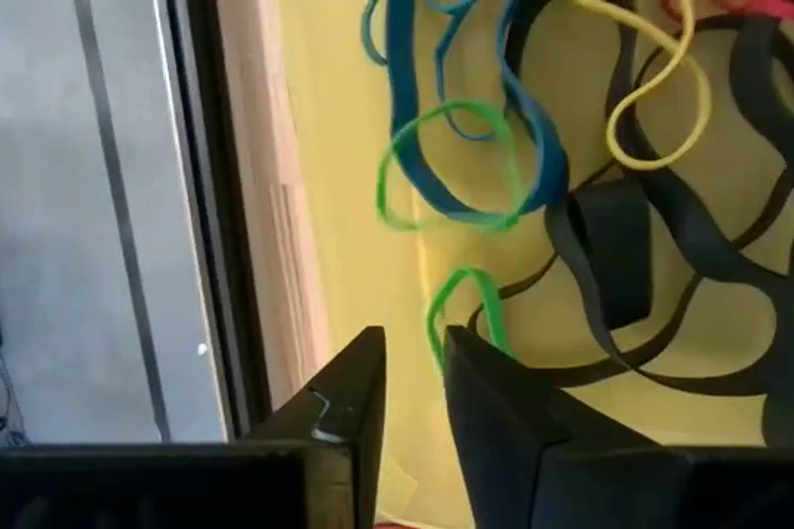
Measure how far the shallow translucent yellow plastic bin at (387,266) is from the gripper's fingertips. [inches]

Roughly 3.8 inches.

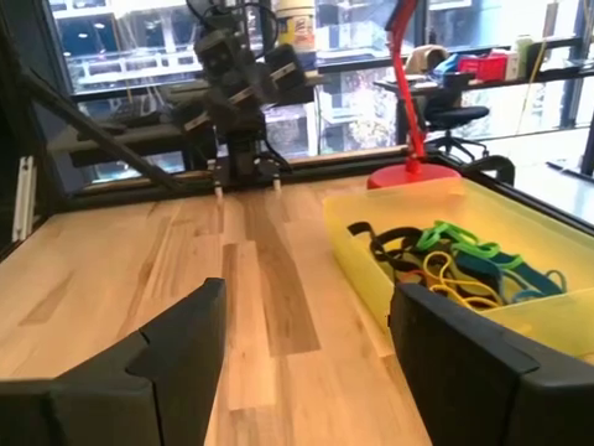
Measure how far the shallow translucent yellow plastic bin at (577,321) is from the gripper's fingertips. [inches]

Roughly 10.6 inches.

